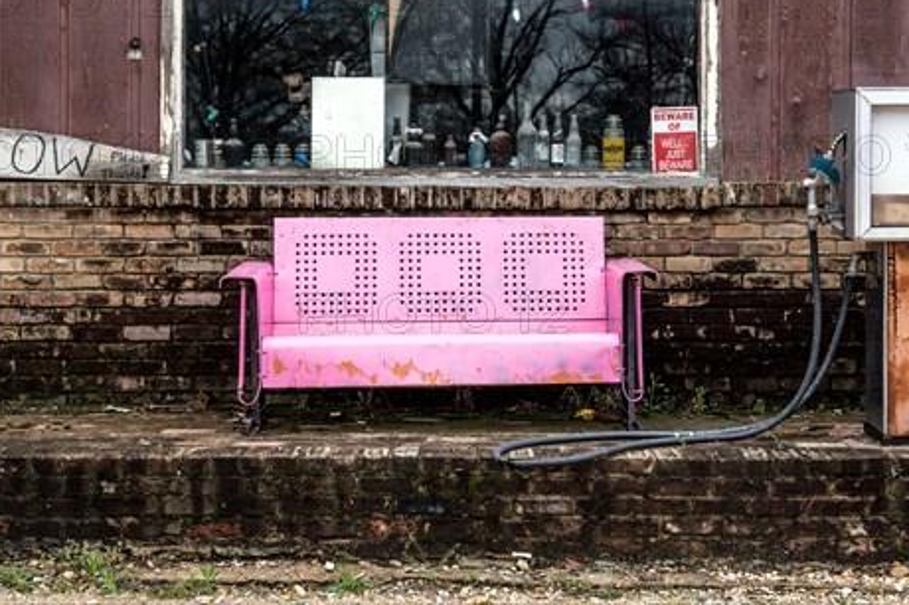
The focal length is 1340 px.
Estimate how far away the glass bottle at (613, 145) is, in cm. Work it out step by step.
Edge pixels: (613, 114), (613, 170)
Physical size ≈ 29.0 cm
Size in the image = 170 − 114 = 56 px
Distance = focal length × physical size ÷ size in the image = 1340 × 29.0 ÷ 56 = 693.9 cm
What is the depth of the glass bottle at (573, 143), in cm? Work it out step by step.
Edge pixels: (574, 112), (572, 168)
Physical size ≈ 28.7 cm
Size in the image = √((574 − 572)² + (168 − 112)²) = 56 px
Distance = focal length × physical size ÷ size in the image = 1340 × 28.7 ÷ 56 = 686.8 cm
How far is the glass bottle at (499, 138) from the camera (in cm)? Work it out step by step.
Edge pixels: (501, 115), (501, 168)
Physical size ≈ 27.0 cm
Size in the image = 168 − 115 = 53 px
Distance = focal length × physical size ÷ size in the image = 1340 × 27.0 ÷ 53 = 682.6 cm
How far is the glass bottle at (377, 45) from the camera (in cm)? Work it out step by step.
Edge pixels: (378, 13), (380, 77)
Physical size ≈ 33.1 cm
Size in the image = √((380 − 378)² + (77 − 13)²) = 64 px
Distance = focal length × physical size ÷ size in the image = 1340 × 33.1 ÷ 64 = 693.0 cm
